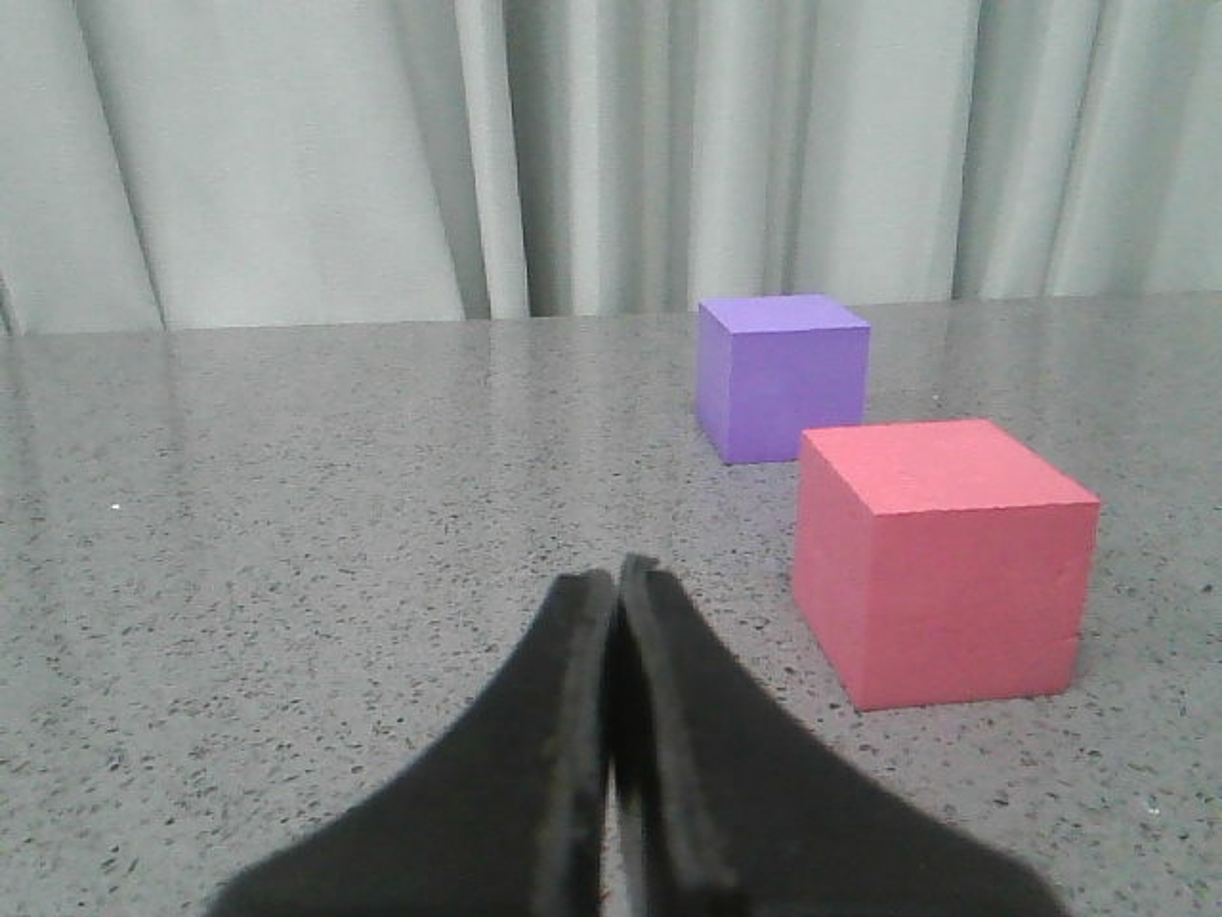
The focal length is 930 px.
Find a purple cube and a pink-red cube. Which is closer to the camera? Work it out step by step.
Purple cube: at (783, 362), depth: about 39.4 cm
Pink-red cube: at (944, 549), depth: about 23.7 cm
Comparison: 23.7 < 39.4
Closer: pink-red cube
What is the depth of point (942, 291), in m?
0.684
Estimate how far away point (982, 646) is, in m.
0.249
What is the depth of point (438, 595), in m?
0.310
